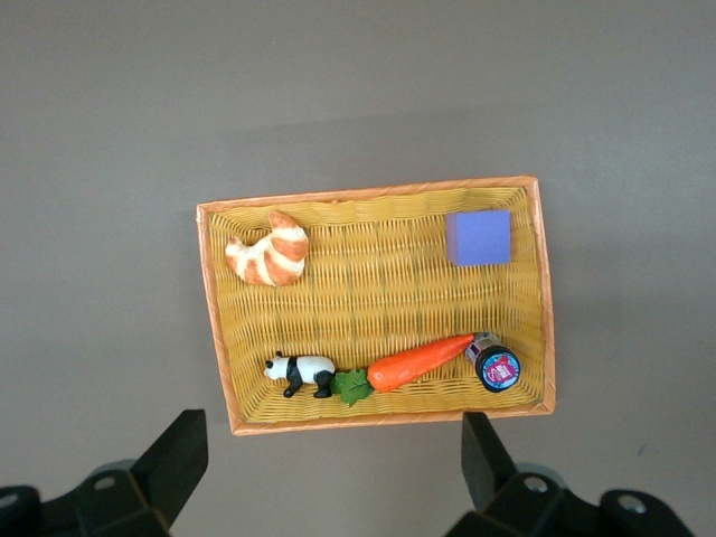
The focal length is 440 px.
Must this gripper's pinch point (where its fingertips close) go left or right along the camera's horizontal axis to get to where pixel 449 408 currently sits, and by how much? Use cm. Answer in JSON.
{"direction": "right", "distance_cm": 11.7}

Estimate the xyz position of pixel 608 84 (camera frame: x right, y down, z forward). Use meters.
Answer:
(0.307, -0.235, 0.535)

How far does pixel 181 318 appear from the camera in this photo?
577mm

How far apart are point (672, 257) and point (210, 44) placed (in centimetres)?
65.0

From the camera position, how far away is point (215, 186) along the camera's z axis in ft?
1.83

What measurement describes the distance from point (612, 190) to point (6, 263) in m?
0.80

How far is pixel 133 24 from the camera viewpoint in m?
0.54

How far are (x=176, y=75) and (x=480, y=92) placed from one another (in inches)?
15.11

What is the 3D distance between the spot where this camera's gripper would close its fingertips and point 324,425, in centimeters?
37.4

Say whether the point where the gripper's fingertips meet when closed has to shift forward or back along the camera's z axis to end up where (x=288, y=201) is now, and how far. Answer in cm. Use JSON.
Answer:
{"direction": "forward", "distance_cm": 33.6}

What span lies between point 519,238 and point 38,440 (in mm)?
700

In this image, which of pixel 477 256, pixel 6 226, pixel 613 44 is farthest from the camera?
pixel 6 226

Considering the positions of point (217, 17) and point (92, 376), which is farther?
point (92, 376)

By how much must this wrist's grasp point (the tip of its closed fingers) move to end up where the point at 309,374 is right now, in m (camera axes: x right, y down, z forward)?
(-0.055, 0.064, 0.381)

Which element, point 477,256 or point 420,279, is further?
point 420,279

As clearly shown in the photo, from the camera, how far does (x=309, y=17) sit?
0.53 meters

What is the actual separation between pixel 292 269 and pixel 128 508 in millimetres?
432

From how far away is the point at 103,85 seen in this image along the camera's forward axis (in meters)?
0.55

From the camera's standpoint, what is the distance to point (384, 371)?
540mm

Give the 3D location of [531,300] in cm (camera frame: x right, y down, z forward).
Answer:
(20.2, 3.2, 51.4)

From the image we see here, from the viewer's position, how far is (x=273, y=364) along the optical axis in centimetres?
55.1

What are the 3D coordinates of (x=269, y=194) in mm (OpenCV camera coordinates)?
(-119, -102, 558)

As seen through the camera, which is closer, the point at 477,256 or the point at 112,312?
the point at 477,256

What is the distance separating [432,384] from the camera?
0.57 meters

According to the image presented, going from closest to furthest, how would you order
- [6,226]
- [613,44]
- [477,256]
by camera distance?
1. [477,256]
2. [613,44]
3. [6,226]

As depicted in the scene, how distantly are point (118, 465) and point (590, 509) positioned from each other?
67.2 cm

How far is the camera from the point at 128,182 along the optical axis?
559 millimetres
